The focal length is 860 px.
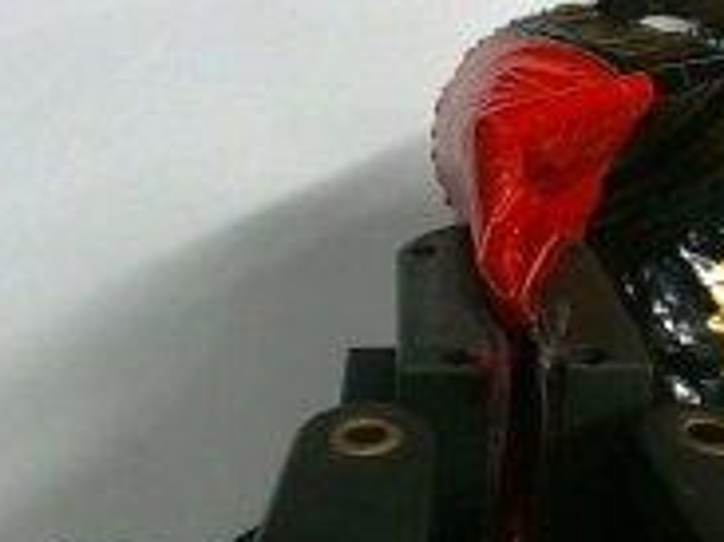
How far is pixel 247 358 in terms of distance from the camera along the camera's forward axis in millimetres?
179

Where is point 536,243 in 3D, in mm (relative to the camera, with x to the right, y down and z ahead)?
(19, -3, 94)

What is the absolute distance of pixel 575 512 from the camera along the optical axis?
79 mm

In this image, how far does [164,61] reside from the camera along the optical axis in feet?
0.71

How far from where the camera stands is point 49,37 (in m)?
0.21

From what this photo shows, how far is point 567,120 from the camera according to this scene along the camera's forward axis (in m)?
0.09

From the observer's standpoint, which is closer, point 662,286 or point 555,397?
point 555,397

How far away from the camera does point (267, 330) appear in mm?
184

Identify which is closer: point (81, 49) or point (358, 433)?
point (358, 433)

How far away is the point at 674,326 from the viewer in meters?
0.11

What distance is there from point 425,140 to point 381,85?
0.066 feet

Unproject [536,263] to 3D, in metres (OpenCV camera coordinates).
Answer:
(0.019, -0.001, 0.093)

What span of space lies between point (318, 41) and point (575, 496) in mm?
177

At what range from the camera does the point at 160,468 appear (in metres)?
0.16

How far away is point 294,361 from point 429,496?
11.8 cm

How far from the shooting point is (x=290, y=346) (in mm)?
183

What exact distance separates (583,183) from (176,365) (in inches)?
4.05

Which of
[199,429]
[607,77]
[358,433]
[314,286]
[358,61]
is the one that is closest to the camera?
[358,433]

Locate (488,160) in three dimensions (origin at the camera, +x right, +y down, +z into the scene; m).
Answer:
(0.014, -0.012, 0.091)

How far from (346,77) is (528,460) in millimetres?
162

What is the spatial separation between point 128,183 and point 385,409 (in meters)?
0.13

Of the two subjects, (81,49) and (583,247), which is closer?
(583,247)

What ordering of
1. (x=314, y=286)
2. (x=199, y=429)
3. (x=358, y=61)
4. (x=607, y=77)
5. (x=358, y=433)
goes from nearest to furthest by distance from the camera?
(x=358, y=433) < (x=607, y=77) < (x=199, y=429) < (x=314, y=286) < (x=358, y=61)
